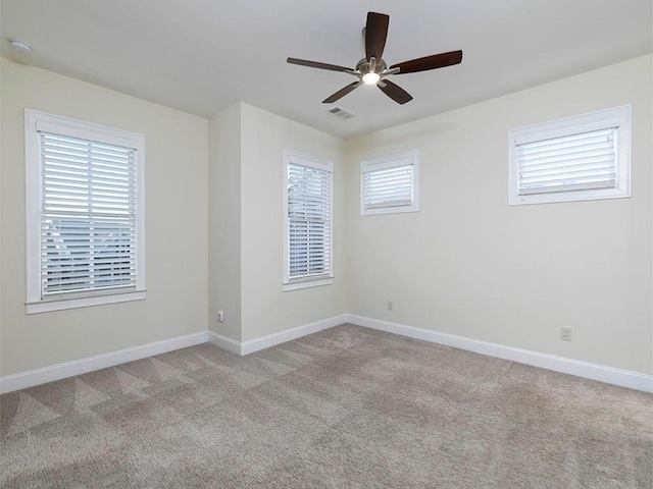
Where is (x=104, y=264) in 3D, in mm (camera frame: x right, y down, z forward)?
(-2237, 201, 3174)

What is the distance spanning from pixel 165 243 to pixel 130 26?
2.12 metres

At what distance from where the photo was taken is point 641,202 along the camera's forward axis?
2680mm

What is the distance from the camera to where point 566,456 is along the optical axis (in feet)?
6.14

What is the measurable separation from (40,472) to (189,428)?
2.52ft

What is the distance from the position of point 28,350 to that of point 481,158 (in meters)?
4.80

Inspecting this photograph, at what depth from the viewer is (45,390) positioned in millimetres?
2670

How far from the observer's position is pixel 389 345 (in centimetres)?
383

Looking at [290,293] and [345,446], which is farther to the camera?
[290,293]

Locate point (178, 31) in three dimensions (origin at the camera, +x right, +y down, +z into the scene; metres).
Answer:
(-1.08, -1.56, 2.29)

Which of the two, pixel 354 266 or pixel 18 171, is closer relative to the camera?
pixel 18 171

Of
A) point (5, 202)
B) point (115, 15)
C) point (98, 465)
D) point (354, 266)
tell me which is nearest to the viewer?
point (98, 465)

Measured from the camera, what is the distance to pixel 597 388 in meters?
2.71

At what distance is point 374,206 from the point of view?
454 centimetres

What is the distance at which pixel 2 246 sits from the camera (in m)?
2.62

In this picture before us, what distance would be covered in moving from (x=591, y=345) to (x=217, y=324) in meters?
3.89

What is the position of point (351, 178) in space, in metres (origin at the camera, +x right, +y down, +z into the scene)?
(0.38, -1.01, 4.82)

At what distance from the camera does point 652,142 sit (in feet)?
8.63

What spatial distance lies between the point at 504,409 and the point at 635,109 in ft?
9.02

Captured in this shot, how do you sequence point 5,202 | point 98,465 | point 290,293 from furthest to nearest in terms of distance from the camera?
point 290,293, point 5,202, point 98,465

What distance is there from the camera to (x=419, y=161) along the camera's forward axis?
4.06 metres

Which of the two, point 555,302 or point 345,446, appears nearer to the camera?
point 345,446

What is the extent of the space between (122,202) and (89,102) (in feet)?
3.22
